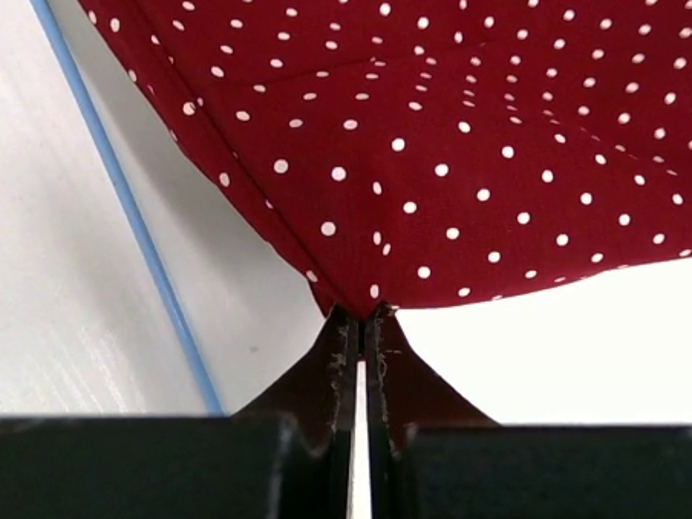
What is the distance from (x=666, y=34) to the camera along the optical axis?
181mm

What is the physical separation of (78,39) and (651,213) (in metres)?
0.179

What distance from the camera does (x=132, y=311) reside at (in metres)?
0.183

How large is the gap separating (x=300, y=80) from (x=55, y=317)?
0.101 m

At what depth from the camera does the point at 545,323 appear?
0.194 metres

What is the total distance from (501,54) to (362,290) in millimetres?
87

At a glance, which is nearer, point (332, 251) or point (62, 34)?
point (332, 251)

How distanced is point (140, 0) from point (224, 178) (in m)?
0.054

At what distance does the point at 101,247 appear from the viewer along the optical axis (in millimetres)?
182

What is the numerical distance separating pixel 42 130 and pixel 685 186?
0.194 m

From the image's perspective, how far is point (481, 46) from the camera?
7.07 inches

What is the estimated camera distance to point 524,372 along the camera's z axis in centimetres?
19.2

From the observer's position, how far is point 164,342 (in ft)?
0.602

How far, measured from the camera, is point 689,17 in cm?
18.1

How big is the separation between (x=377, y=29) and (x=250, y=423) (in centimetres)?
15.9

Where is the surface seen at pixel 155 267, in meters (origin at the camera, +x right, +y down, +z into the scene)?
(-0.058, 0.002, 0.184)

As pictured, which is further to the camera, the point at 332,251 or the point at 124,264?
the point at 124,264

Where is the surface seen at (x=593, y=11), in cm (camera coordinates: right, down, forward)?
(7.6, -7.6, 17.8)

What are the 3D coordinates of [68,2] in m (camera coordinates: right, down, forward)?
(-0.085, -0.078, 0.182)

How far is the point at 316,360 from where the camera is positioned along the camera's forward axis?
4.11 inches

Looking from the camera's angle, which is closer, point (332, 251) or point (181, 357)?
point (332, 251)
